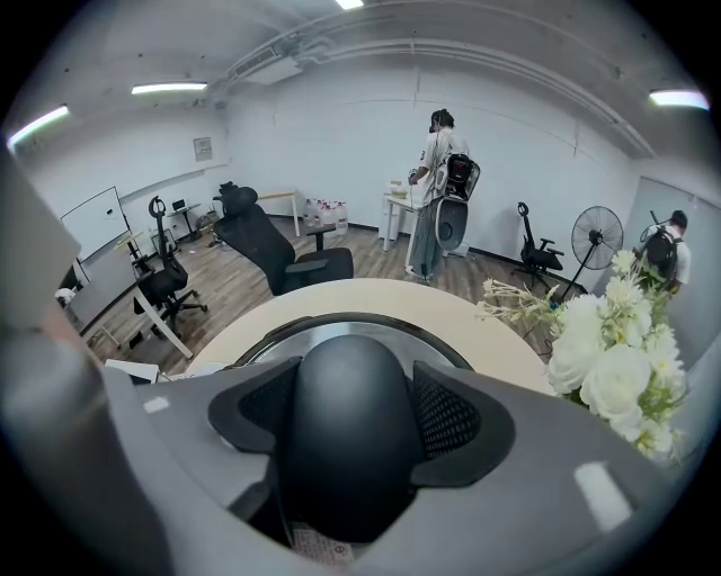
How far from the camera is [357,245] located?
2.53 meters

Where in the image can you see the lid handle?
[345,367]

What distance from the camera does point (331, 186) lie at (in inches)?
110.44

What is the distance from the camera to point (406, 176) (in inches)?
89.82

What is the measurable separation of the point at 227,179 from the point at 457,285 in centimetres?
561.7

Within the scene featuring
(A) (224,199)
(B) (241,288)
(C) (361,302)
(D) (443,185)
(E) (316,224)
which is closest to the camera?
(C) (361,302)

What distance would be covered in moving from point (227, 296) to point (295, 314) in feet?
5.55

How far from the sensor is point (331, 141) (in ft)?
7.71

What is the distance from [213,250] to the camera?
250.6cm

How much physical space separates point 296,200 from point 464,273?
10.915ft

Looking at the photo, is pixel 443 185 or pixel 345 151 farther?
pixel 345 151

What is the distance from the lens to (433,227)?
4.888ft

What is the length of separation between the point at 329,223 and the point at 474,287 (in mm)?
2335

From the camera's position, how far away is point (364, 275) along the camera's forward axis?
1947 millimetres

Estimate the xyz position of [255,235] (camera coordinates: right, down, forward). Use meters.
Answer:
(-0.694, -0.310, 1.016)

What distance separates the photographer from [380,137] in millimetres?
2087

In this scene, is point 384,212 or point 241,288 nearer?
point 241,288

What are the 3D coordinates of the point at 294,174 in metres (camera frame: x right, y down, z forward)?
(-1.275, -2.122, 2.927)
